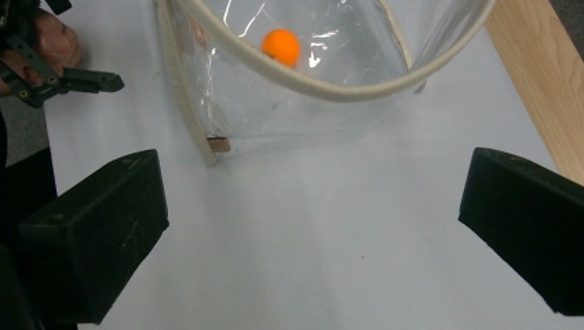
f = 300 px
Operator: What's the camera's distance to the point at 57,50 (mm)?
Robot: 266 millimeters
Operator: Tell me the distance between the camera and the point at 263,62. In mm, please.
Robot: 105 millimeters
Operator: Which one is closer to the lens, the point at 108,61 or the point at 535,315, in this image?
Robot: the point at 535,315
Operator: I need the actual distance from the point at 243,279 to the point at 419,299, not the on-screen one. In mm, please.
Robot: 168 millimeters
